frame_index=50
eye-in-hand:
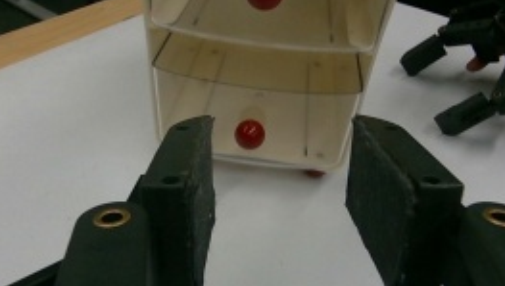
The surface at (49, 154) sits 29.4 cm from the camera.
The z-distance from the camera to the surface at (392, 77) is 41.4 cm.
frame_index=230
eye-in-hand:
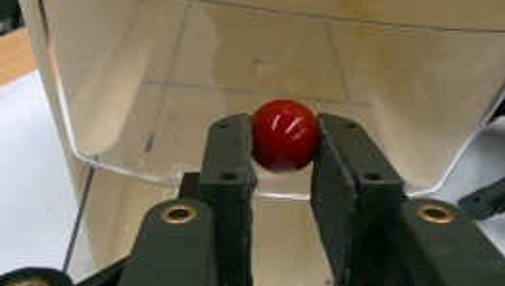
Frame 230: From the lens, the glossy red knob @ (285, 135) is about 10.4 cm away.
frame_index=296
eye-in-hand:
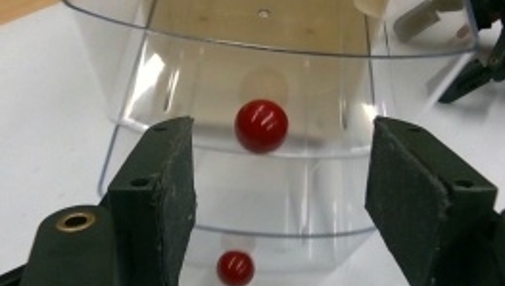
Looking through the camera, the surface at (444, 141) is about 31.0 cm away.
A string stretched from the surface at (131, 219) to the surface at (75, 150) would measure 21.1 cm.
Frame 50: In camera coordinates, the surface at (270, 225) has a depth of 25.8 cm.
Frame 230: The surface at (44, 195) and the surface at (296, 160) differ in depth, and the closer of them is the surface at (296, 160).
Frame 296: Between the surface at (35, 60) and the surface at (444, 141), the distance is 32.3 cm.
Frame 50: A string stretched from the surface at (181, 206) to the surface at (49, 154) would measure 25.2 cm.
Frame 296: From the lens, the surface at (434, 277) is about 8.0 cm away.
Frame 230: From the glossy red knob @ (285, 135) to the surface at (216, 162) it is 2.5 cm.
